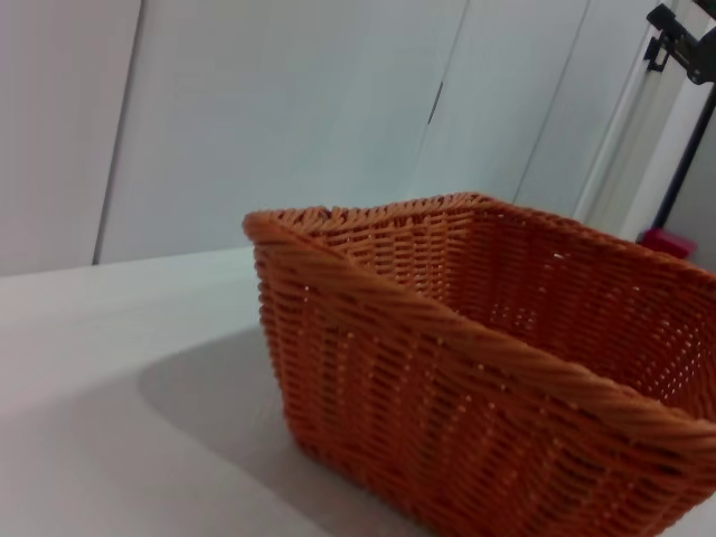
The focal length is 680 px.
Work out how far the spot at pixel <365, 500> is from the camera's viewpoint.
A. 0.143 m
B. 0.593 m
C. 0.291 m
Answer: C
From the camera's point of view, is the spot at pixel <468, 71> or the spot at pixel <212, 272> farther away?
A. the spot at pixel <212, 272>
B. the spot at pixel <468, 71>
Answer: B
For this photo, is the spot at pixel <18, 35> or the spot at pixel <558, 515> closer to the camera?
A. the spot at pixel <18, 35>
B. the spot at pixel <558, 515>
Answer: B
Distance between the spot at pixel <157, 269> and the spot at pixel <679, 374> please
A. 0.335 m
B. 0.505 m
Answer: A
Tell me the distance from the viewpoint to the spot at pixel <679, 374>.
A. 0.274 m
B. 0.412 m
Answer: B
What's the distance to the spot at pixel <157, 269> from the camera position?
A. 0.216 m
B. 0.455 m
Answer: B
Give an estimate of the distance between the spot at pixel <365, 500> and the spot at pixel <558, 515>.
A. 0.042 m
B. 0.092 m
Answer: B
How far would I have to move to get from the spot at pixel <468, 71> to the spot at pixel <212, 272> in a straight line?
A. 0.421 m
B. 0.852 m
Answer: A
